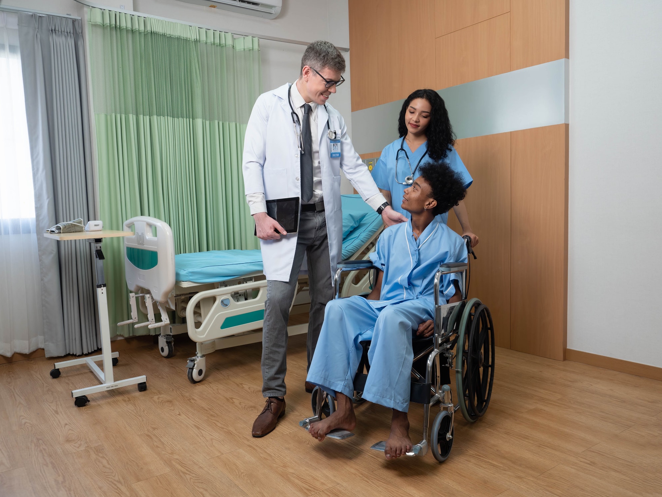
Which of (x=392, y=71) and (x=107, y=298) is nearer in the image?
(x=107, y=298)

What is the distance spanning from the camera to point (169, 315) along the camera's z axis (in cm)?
339

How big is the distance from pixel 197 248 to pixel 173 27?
1.52 m

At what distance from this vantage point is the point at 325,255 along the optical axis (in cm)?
226

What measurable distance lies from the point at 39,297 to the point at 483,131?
3.02 metres

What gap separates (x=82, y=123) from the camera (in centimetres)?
317

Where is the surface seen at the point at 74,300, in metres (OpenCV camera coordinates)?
(-1.62, 0.33, 3.16)

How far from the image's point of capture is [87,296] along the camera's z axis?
3.22 m

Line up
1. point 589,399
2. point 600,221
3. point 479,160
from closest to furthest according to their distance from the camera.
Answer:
point 589,399
point 600,221
point 479,160

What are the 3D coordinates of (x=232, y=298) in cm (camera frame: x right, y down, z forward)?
(-55, 28, 279)

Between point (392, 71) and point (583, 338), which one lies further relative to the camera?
point (392, 71)

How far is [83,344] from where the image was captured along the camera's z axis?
126 inches

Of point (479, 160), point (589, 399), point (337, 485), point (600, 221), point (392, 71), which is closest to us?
point (337, 485)

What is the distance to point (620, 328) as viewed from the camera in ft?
8.91

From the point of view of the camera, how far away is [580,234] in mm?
2851

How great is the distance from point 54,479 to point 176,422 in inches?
20.9

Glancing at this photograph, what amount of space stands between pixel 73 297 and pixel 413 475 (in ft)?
8.01

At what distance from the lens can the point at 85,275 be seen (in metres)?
3.21

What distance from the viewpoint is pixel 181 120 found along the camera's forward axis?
3.47 m

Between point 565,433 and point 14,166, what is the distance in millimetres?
3264

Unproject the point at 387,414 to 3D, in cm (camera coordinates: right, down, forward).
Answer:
(25, 74, 224)

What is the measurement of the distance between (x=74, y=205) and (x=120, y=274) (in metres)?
0.52
